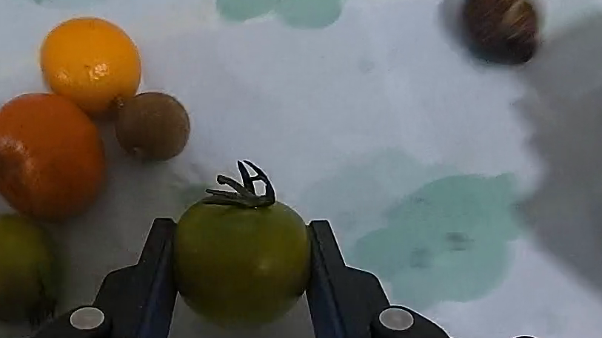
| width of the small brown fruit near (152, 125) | 2.5cm |
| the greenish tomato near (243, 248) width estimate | 3.4cm |
